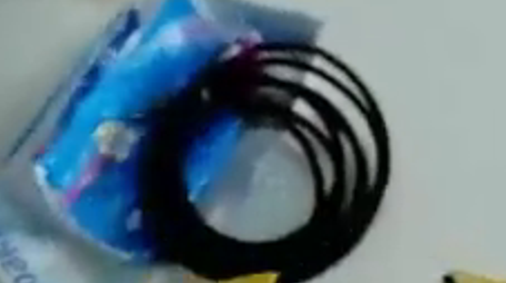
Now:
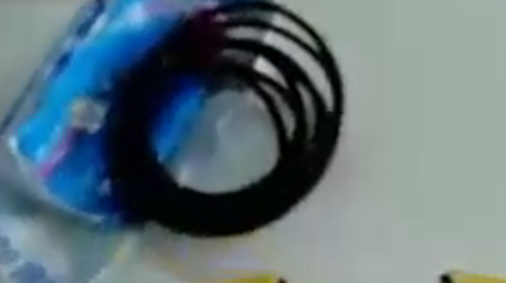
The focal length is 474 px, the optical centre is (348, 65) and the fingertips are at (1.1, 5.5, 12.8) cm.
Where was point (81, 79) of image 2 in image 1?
[112, 101]
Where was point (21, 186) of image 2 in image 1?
[44, 212]
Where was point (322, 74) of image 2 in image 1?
[366, 126]
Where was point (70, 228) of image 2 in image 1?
[95, 260]
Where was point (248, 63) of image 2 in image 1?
[286, 103]
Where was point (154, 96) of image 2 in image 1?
[189, 128]
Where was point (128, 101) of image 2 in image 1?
[161, 132]
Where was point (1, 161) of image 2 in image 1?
[24, 185]
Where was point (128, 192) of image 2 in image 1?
[158, 228]
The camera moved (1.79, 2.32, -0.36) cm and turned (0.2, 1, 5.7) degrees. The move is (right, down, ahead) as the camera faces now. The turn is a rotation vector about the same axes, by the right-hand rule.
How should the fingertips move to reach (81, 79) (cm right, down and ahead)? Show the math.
In image 1: (112, 101)
Lens distortion: too large to triangulate
Depth by eye ≈ 20.8 cm
Right of the camera ≈ -13.2 cm
Down from the camera ≈ 0.7 cm
From the fingertips = (right, down, depth) - fingertips = (-13.2, 0.7, 20.8) - (1.1, 5.5, 12.8) = (-14.3, -4.8, 8.0) cm
Is that point where the fingertips would close? no
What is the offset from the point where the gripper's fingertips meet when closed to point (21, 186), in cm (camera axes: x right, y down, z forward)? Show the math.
In image 1: (44, 212)
Lens distortion: too large to triangulate
Depth by eye ≈ 18.5 cm
Right of the camera ≈ -16.0 cm
Down from the camera ≈ 5.9 cm
From the fingertips = (right, down, depth) - fingertips = (-16.0, 5.9, 18.5) - (1.1, 5.5, 12.8) = (-17.1, 0.4, 5.7) cm
Is that point where the fingertips would close? no
